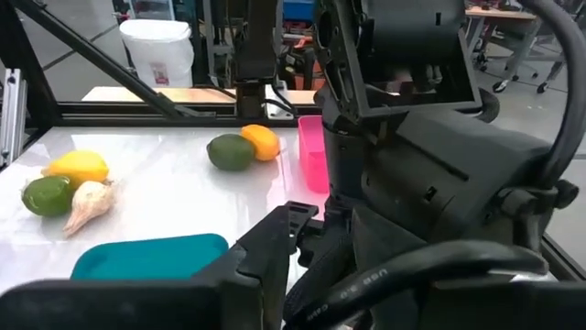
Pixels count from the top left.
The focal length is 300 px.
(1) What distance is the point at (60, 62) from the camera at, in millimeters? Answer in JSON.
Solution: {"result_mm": 2957}
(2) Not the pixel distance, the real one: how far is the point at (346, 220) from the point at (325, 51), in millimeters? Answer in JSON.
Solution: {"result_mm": 117}
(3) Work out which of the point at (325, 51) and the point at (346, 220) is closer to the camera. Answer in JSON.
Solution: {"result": "point at (325, 51)"}
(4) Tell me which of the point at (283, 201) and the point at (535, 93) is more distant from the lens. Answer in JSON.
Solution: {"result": "point at (535, 93)"}
